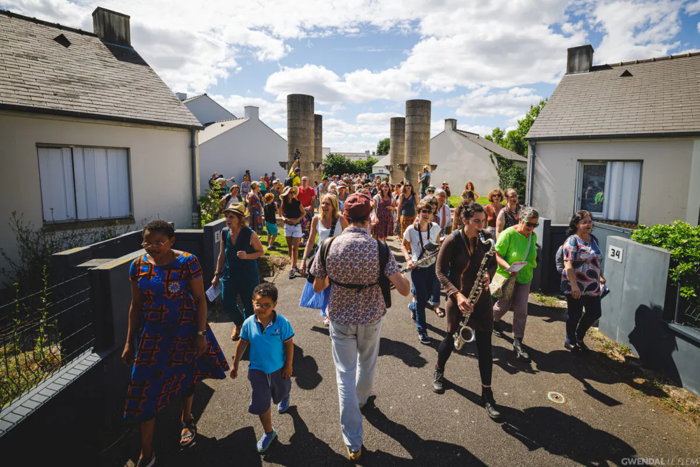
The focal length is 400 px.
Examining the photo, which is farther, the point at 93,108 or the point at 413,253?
the point at 93,108

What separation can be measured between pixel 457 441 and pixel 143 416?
271cm

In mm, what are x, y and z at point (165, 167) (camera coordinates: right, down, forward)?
(-5148, -1830, 11016)

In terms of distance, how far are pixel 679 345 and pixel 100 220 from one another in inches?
443

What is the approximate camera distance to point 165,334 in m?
3.30

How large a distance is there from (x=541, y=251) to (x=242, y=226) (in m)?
5.84

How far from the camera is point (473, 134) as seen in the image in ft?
147

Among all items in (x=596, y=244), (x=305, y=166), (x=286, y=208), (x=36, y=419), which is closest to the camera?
(x=36, y=419)

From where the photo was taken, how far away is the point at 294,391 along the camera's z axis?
4379mm

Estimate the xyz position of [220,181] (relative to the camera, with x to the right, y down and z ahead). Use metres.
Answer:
(-3.83, -1.55, 11.70)

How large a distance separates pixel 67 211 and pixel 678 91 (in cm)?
1739

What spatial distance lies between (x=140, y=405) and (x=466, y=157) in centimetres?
3649

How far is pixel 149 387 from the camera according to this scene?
323 cm

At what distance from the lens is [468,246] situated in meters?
4.15

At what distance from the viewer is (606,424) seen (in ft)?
12.7

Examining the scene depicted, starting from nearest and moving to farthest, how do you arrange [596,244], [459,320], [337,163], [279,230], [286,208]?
1. [459,320]
2. [596,244]
3. [286,208]
4. [279,230]
5. [337,163]

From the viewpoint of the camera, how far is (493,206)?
323 inches

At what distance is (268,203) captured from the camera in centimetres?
1074

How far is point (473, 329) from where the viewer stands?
4176mm

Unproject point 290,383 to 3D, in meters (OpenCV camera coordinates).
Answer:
(-0.57, 1.42, 3.75)

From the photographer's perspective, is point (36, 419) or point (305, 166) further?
point (305, 166)

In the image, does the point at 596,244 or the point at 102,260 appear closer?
the point at 102,260

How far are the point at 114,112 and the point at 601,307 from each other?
36.2ft
